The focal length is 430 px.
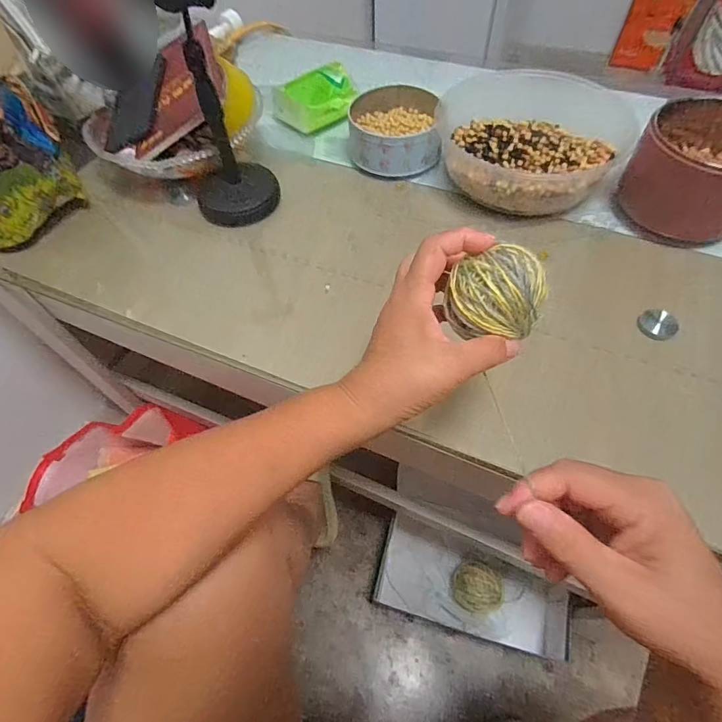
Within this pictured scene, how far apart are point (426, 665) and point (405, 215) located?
74.2 cm

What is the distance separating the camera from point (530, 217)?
549 mm

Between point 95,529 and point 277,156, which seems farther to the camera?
point 277,156

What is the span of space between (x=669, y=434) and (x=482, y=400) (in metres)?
0.165

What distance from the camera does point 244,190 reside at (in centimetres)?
56.9

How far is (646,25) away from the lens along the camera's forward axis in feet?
5.264

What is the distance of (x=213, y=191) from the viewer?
22.49 inches

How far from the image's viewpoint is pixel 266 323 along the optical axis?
0.715m

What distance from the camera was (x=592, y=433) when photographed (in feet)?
1.328

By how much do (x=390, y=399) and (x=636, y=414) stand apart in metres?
0.280

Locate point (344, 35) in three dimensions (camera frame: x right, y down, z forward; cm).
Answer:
(-5.9, -119.7, 159.4)

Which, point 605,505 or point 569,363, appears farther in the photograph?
point 569,363

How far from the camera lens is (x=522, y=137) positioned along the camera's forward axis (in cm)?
58.2

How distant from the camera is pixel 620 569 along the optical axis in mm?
210

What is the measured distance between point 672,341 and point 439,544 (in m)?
0.564

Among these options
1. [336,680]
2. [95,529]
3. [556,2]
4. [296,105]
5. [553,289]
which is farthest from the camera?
[556,2]

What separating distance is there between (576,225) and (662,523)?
0.428 m

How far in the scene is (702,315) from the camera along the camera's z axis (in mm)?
459

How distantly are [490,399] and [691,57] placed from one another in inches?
62.18

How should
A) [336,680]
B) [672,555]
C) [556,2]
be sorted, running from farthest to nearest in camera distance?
[556,2], [336,680], [672,555]

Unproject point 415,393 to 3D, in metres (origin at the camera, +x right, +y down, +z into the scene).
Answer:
(0.033, 0.020, 0.266)

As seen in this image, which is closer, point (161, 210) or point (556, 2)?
point (161, 210)

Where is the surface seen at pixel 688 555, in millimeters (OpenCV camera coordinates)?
(156, 92, 206)
